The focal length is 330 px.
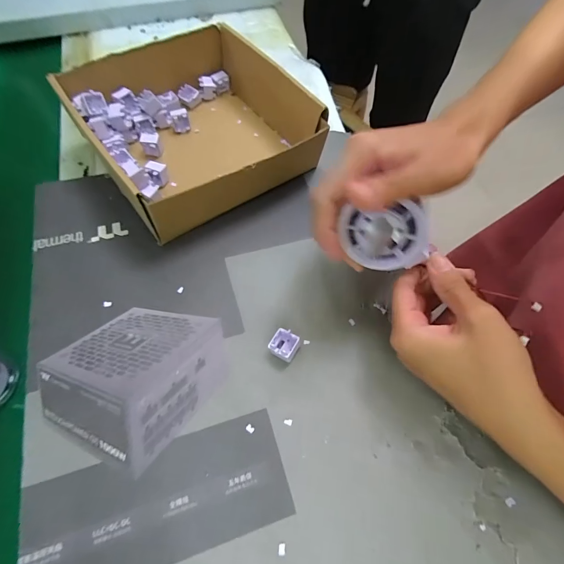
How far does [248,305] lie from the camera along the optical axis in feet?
0.96

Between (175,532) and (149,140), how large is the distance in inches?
14.08

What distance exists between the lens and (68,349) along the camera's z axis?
26.5 cm

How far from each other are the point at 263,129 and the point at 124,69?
16.4 centimetres

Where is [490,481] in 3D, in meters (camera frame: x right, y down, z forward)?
(0.150, 0.143, 0.235)

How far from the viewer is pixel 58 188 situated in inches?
13.62

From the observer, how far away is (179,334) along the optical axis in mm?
278

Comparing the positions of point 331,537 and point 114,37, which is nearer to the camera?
point 331,537

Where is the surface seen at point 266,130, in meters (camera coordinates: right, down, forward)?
(-0.019, -0.188, 0.407)

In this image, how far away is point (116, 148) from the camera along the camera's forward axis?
1.138ft

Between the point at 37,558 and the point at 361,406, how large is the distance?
232mm

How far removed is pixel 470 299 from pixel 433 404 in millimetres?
95

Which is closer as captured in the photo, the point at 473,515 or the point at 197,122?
the point at 473,515

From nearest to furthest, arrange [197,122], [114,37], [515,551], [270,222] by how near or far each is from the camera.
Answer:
1. [515,551]
2. [270,222]
3. [197,122]
4. [114,37]

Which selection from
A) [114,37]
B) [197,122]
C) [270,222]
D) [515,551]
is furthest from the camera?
[114,37]

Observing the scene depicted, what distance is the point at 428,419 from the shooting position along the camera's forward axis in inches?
9.93

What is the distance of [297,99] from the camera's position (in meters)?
0.34

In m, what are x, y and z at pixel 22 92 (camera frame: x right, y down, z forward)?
(-0.423, -0.308, 0.536)

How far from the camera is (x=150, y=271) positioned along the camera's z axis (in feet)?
1.00

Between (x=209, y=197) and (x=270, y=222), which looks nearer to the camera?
(x=209, y=197)

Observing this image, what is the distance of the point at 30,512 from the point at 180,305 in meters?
0.17

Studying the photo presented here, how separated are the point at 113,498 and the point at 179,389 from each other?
0.08 metres

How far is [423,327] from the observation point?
8.55 inches
